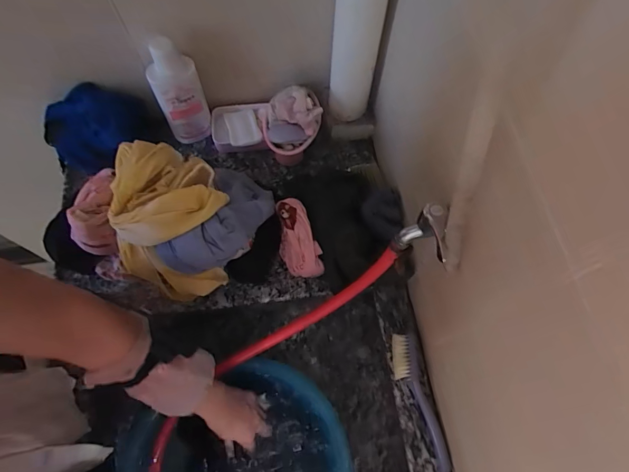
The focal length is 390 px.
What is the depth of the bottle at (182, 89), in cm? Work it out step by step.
Opposite edges: (155, 36), (201, 140)
True size ≈ 19.9 cm
Apparent size = √((201 - 155)² + (140 - 36)²) = 114 px
Distance = focal length · true size / apparent size = 390 · 19.9 / 114 = 68.1 cm
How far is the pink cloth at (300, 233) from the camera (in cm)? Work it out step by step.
Opposite edges: (280, 200), (311, 277)
True size ≈ 13.7 cm
Apparent size = √((311 - 280)² + (277 - 200)²) = 83 px
Distance = focal length · true size / apparent size = 390 · 13.7 / 83 = 64.4 cm
